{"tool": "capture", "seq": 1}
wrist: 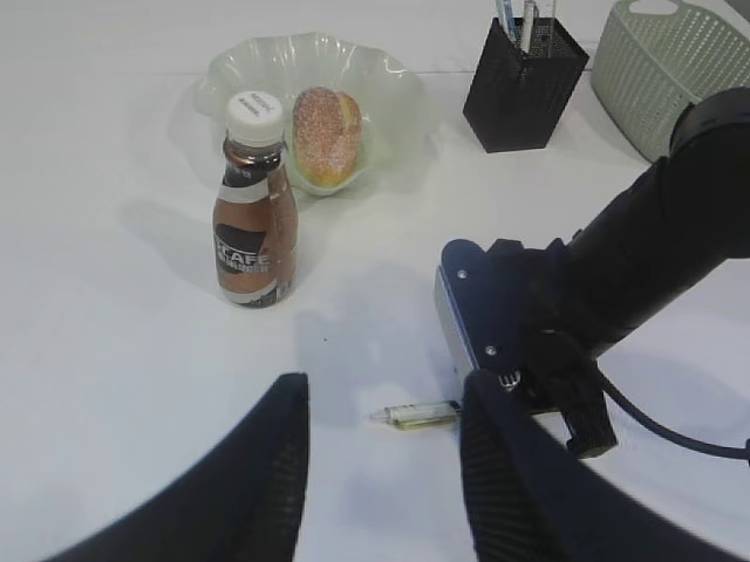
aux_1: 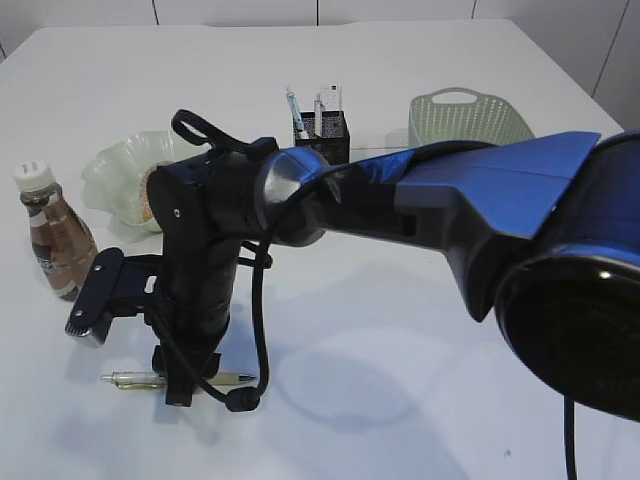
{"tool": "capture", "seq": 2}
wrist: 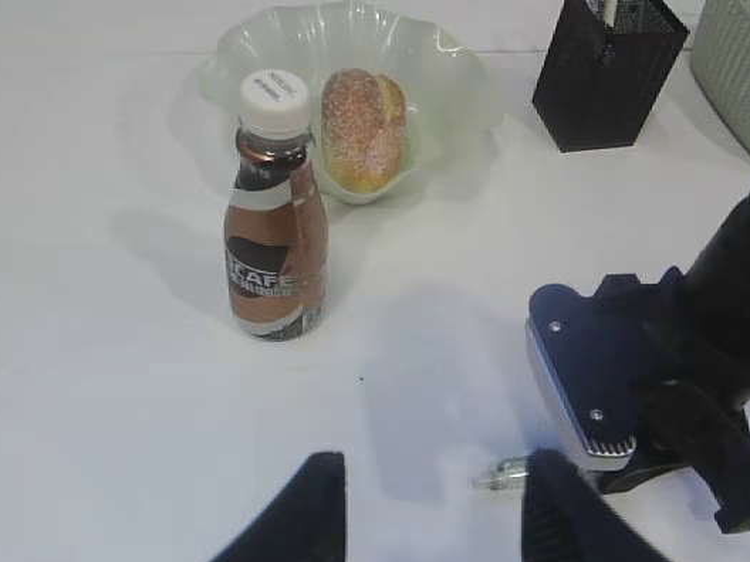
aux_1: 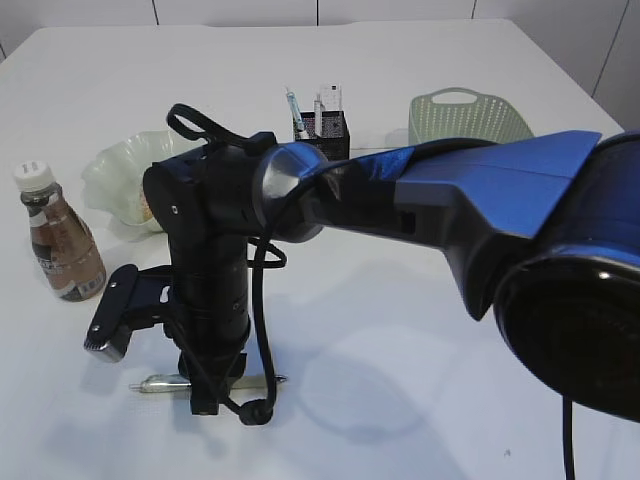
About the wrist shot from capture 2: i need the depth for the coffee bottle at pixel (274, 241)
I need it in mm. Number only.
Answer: 365
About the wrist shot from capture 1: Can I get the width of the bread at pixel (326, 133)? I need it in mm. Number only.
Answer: 61
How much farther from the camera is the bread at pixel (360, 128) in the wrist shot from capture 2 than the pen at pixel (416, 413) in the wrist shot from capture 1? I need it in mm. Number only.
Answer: 83
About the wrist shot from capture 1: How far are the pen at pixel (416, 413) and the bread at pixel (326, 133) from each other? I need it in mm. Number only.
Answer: 244
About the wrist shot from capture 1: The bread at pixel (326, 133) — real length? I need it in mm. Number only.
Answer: 89
